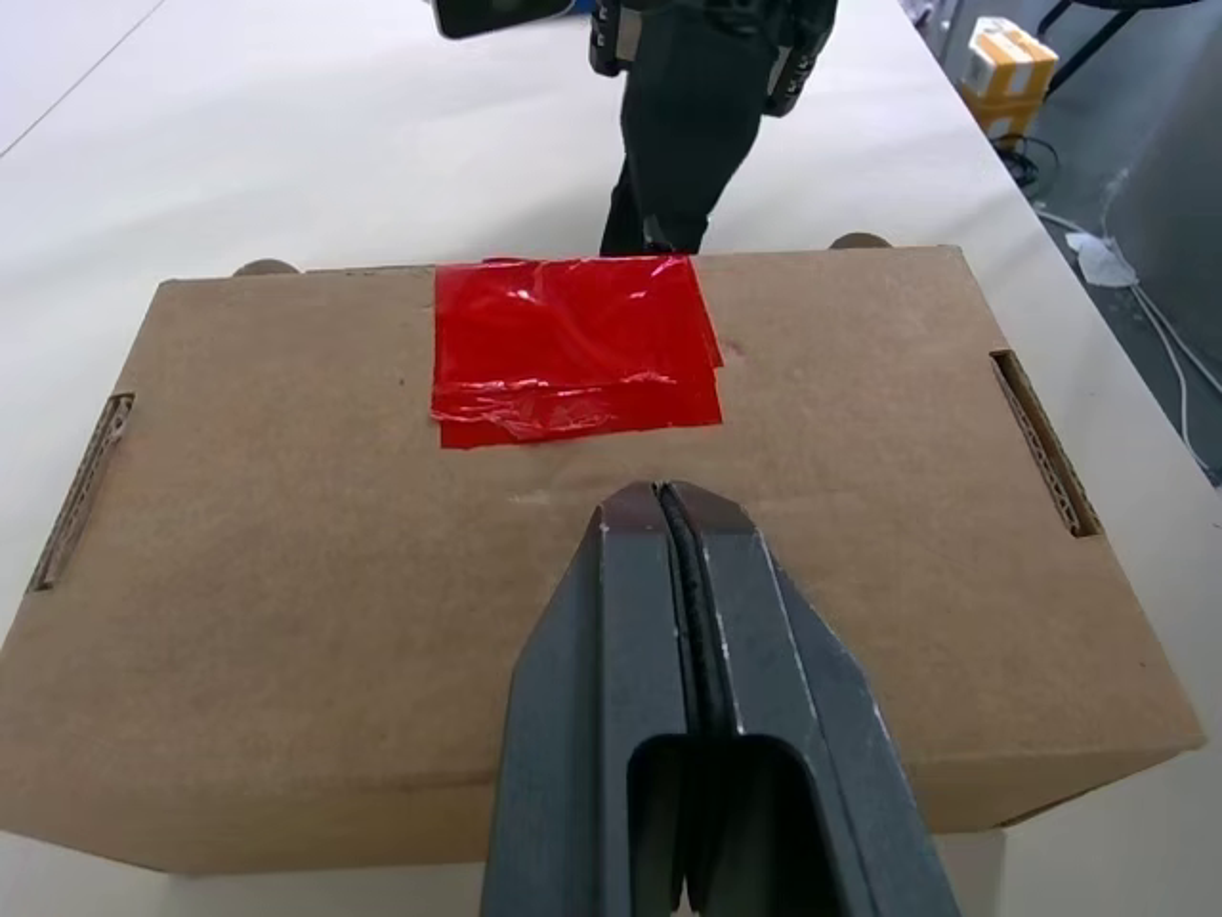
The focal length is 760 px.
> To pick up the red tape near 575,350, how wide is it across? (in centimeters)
4.7 cm
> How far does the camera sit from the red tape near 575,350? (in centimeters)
I'd estimate 12.3 cm.
